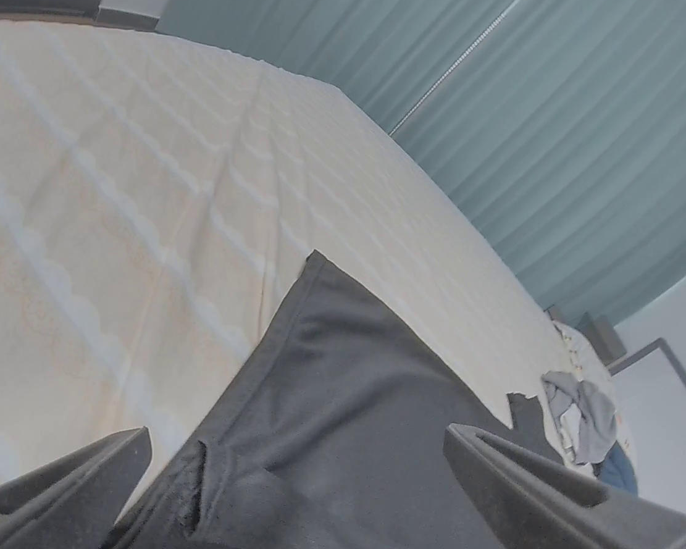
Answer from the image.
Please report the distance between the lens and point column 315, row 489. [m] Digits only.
0.174
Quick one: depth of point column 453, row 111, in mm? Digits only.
1423
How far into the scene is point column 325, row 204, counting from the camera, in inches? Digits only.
16.9
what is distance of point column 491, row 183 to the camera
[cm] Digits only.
152.5
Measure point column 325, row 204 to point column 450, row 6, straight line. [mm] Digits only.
1480
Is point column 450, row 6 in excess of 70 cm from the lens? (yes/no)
Yes
